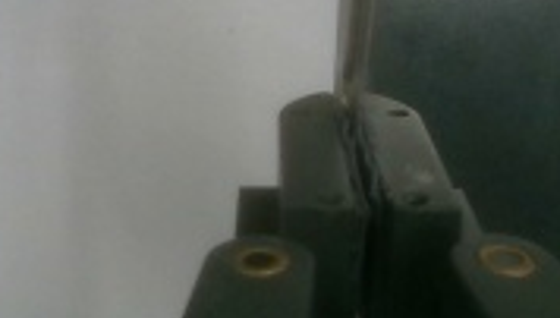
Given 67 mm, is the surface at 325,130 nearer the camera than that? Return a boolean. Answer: False
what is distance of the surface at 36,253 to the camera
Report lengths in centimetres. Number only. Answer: 19.2
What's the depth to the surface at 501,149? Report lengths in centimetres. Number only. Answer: 14.1
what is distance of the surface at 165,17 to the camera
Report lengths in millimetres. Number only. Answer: 234
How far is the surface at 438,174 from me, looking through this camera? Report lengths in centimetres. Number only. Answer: 8.3
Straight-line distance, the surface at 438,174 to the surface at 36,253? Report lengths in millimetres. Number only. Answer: 141
